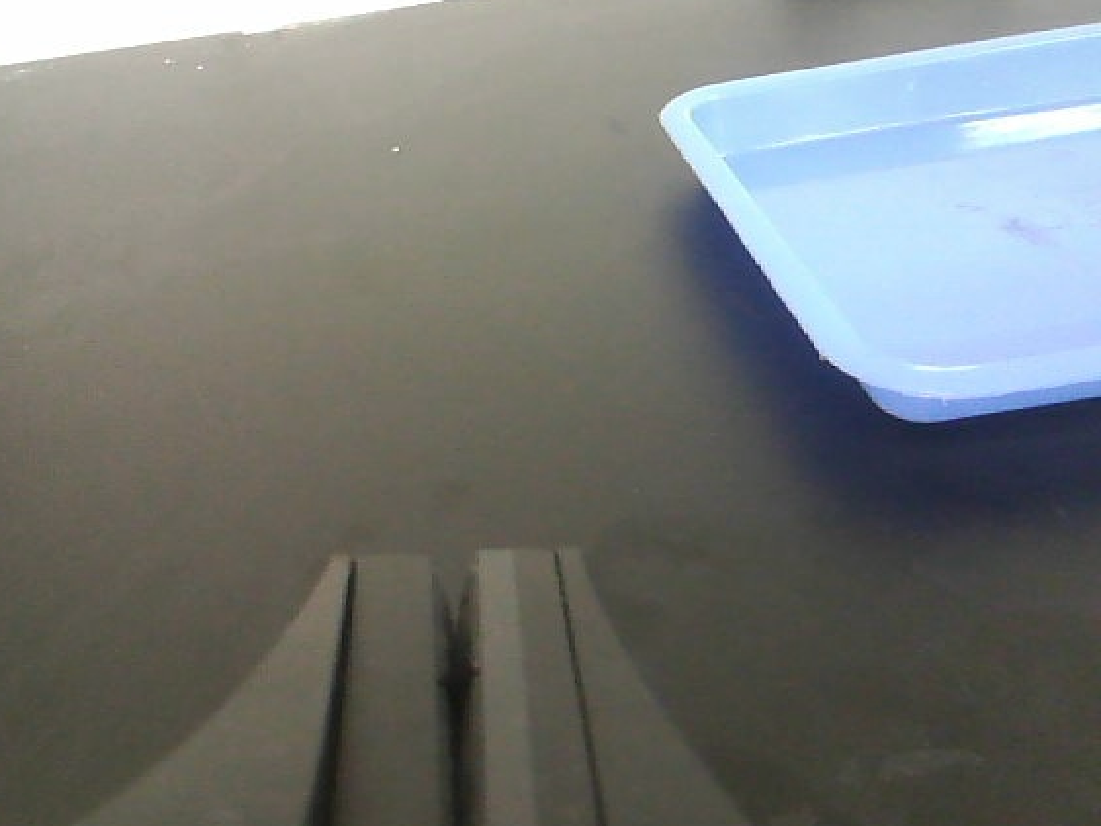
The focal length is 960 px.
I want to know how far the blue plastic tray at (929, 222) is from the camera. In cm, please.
40.2 cm.
